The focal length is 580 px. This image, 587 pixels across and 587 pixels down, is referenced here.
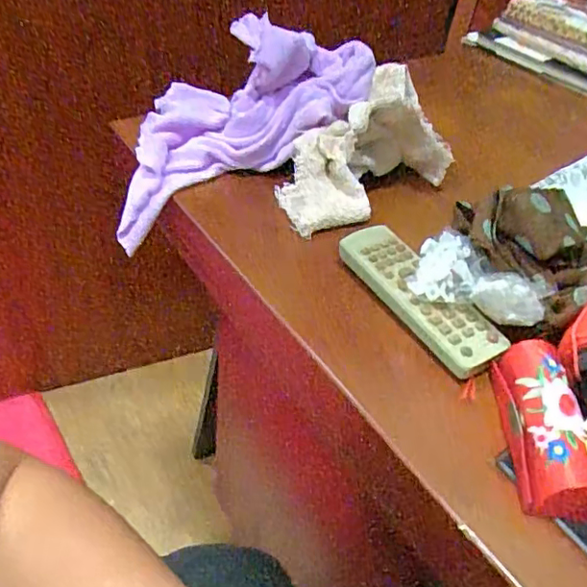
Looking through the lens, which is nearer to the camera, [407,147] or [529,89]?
[407,147]

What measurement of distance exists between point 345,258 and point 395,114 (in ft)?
0.368

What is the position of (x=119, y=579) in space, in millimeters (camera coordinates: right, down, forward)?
(-84, 138, 277)

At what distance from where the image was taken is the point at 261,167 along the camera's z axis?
1.507 ft

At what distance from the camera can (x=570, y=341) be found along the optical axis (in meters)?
0.309

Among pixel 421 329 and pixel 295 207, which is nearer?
pixel 421 329

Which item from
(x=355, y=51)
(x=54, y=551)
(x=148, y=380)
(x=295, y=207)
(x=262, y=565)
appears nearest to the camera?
(x=54, y=551)

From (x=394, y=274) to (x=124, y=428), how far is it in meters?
0.969

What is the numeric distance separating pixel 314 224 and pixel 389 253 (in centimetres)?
6.3

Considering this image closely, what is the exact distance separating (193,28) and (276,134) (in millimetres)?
95

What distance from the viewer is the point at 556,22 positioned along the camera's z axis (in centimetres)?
66.5

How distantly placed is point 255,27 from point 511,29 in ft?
1.415

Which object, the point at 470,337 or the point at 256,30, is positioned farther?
the point at 256,30

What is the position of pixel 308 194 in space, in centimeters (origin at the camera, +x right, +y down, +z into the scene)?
(1.1, -7.0, 41.0)

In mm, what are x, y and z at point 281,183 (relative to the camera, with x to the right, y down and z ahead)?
(-10, -86, 450)

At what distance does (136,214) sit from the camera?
44.6cm

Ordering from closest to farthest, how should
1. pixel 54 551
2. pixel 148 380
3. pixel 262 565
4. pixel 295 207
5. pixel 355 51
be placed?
1. pixel 54 551
2. pixel 295 207
3. pixel 355 51
4. pixel 262 565
5. pixel 148 380

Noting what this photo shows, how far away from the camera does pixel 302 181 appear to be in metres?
0.412

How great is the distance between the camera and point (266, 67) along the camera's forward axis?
16.31 inches

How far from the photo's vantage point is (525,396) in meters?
0.294

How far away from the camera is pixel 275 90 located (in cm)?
43.3

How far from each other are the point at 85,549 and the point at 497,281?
0.855ft

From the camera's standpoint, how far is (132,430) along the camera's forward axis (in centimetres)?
118.9
